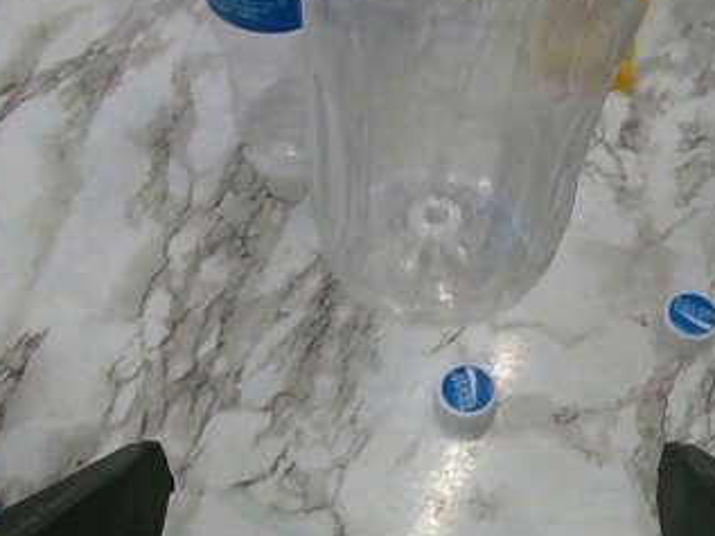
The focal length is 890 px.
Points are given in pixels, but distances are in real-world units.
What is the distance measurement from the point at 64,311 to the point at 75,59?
18.6 centimetres

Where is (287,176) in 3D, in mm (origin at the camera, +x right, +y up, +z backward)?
(-38, 50, -509)

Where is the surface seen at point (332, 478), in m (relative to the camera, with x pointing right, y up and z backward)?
(-0.011, -0.097, -0.403)

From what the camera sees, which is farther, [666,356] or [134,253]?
[134,253]

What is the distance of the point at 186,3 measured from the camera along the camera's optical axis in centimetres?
59.8

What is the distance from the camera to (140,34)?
0.583 meters

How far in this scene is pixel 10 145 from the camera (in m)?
0.535

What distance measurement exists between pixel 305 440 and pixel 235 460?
0.033 meters

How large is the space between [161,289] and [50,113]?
0.489 feet

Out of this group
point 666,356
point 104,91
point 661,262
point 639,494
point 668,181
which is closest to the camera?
point 639,494

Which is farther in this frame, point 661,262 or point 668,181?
point 668,181

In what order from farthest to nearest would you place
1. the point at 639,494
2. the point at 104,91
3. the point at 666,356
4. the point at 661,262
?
the point at 104,91 → the point at 661,262 → the point at 666,356 → the point at 639,494

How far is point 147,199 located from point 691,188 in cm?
30.3

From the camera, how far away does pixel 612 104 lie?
0.526 m

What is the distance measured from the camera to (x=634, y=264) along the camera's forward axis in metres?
0.460

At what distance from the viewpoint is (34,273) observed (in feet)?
1.579

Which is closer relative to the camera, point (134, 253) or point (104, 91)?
point (134, 253)

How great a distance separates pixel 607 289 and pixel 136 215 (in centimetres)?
25.7

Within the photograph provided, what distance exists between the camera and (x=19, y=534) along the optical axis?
4.16 inches

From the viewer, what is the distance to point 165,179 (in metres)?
0.513

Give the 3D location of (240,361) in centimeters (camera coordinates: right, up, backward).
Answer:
(-5.7, -4.7, -44.2)

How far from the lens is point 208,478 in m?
0.408

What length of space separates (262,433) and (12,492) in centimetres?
11.6
